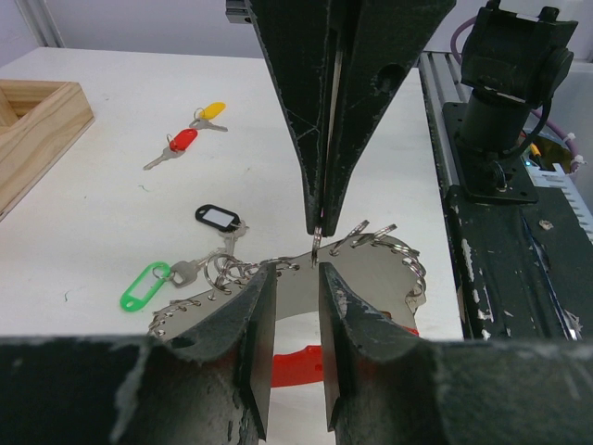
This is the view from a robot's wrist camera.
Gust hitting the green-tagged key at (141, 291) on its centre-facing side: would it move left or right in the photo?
left
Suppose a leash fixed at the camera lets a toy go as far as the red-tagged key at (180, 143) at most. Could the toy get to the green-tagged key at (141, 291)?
yes
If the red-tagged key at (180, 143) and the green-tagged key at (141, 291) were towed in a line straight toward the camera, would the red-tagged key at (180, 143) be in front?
no
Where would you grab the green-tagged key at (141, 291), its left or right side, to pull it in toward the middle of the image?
right
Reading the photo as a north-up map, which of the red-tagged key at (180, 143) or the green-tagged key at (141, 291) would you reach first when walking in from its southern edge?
the green-tagged key
